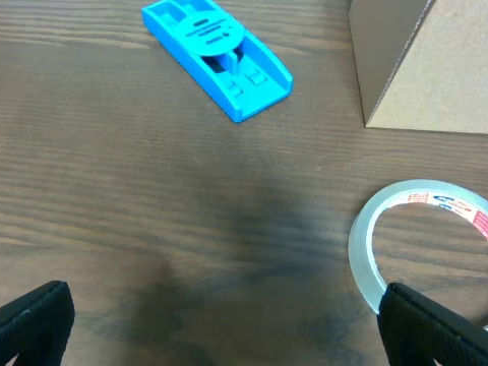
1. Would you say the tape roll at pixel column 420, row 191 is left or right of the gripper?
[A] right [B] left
[A]
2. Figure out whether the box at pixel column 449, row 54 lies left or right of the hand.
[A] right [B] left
[A]
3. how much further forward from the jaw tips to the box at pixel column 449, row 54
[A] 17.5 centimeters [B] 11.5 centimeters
[B]
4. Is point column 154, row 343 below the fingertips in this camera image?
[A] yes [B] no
[A]
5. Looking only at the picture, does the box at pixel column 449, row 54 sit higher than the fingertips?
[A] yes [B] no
[A]
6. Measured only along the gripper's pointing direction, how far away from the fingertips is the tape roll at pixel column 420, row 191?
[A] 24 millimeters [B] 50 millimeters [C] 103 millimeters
[C]
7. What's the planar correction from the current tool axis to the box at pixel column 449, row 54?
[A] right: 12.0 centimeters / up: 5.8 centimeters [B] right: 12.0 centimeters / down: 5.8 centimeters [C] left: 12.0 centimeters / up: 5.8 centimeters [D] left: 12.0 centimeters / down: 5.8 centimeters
[A]
